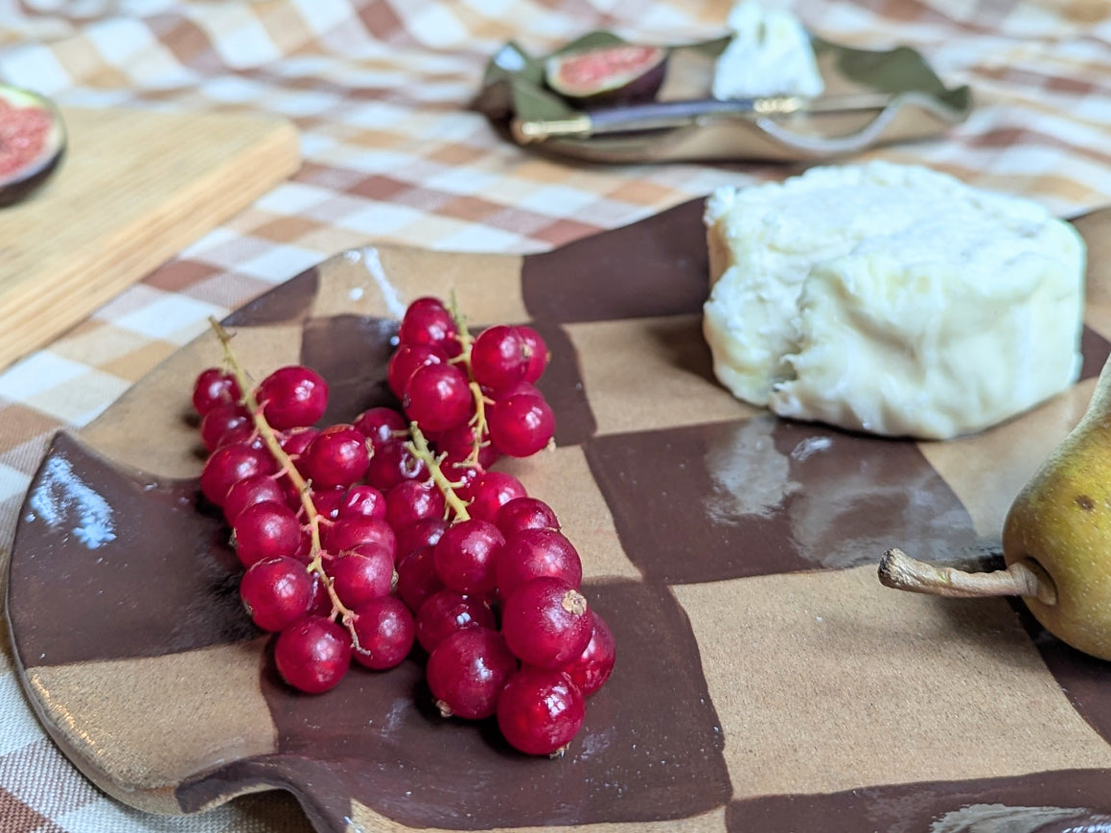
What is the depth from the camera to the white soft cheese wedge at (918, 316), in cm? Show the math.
Opposite edges: (705, 302), (1083, 302)
Actual size across the line of sight ≈ 6.5 cm
Size in pixels = 1083 − 705 = 378 px
Focal length ≈ 1210 px
Distance from the camera = focal length × actual size / size in pixels = 1210 × 6.5 / 378 = 20.8 cm
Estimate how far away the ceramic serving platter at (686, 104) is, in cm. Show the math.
Opposite edges: (473, 97), (971, 97)
Actual size across the line of sight ≈ 15.0 cm
Size in pixels = 971 − 473 = 498 px
Distance from the camera = focal length × actual size / size in pixels = 1210 × 15.0 / 498 = 36.4 cm
